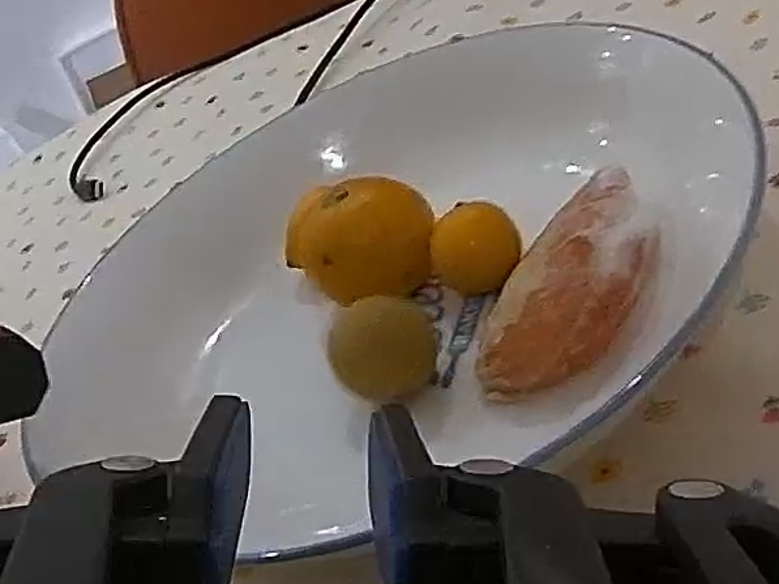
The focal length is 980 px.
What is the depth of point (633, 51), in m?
0.263
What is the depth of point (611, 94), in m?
0.266
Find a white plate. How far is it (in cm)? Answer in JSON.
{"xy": [193, 307], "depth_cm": 30.1}
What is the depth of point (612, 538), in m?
0.087
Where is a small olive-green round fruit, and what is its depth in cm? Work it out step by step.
Pixel: (381, 342)
Edges: (326, 349), (436, 349)
Size in pixels = 436 - 326 = 110 px
True size: about 2.6 cm
Depth = focal length * true size / size in pixels = 980 * 2.6 / 110 = 23.2 cm
